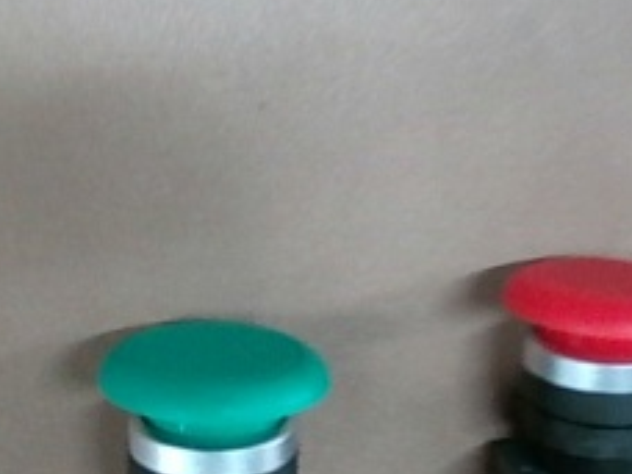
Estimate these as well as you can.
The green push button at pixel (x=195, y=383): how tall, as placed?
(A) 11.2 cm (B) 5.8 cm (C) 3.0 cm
(C) 3.0 cm

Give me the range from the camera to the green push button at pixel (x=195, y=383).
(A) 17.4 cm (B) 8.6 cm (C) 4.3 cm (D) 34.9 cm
(A) 17.4 cm

